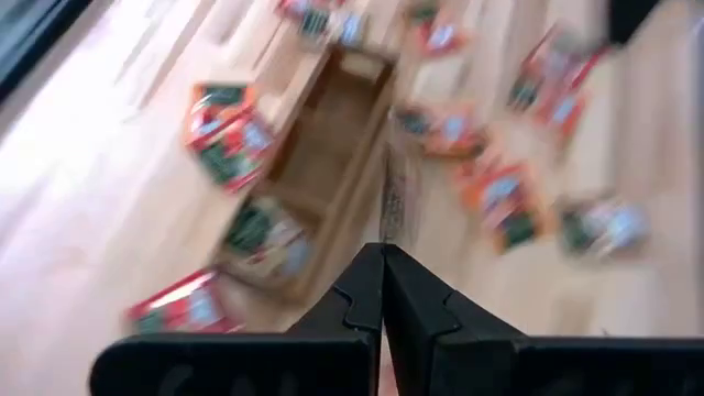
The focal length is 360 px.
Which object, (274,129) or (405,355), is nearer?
(405,355)

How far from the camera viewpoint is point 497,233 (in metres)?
0.338

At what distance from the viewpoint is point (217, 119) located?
372 millimetres

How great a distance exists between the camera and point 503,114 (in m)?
0.395

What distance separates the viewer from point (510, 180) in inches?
13.89

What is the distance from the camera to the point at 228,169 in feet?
1.152

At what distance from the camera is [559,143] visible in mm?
383

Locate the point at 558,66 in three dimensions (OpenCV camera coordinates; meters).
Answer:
(0.241, -0.160, 0.418)

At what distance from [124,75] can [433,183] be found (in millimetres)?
362

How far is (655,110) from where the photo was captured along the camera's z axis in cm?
40.4

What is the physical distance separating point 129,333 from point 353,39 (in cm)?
38.1

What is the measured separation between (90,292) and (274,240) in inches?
6.86

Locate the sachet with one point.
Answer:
[393, 224]

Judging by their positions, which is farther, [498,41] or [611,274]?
[498,41]

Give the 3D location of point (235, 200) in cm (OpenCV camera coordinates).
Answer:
(-11.5, -0.1, 34.5)

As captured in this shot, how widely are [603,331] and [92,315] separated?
0.446m

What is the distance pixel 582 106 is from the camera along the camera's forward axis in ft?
1.312

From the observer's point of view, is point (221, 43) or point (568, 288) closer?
point (568, 288)
